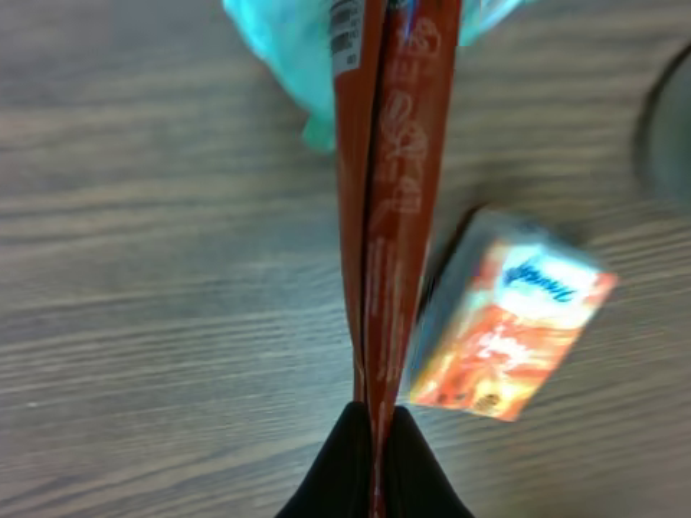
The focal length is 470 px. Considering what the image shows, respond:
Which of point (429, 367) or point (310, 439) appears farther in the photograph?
point (310, 439)

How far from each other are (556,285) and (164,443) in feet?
0.606

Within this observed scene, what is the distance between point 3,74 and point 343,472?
0.491 feet

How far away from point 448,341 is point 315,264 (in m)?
0.056

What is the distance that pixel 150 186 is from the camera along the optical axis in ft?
0.522

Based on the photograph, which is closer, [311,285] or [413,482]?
[413,482]

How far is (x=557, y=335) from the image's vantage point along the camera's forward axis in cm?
15.8

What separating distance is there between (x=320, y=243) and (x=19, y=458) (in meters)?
0.176

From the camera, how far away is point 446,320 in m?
0.162

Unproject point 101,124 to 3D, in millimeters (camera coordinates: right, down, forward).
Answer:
(-74, -41, 149)

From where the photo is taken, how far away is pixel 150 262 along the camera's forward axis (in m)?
0.173

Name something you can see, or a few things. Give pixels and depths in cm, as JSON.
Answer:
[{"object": "thin orange-red packet", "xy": [392, 187], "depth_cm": 8.5}, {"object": "teal wrapper", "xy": [287, 58], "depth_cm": 13.7}]

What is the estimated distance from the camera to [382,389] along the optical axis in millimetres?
84

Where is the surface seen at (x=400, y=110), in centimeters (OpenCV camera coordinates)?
(1.0, -2.7, 8.4)

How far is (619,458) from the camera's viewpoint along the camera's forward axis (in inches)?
9.35

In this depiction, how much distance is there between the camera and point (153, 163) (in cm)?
15.5

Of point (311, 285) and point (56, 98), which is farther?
point (311, 285)

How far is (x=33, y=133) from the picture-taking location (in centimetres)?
15.0
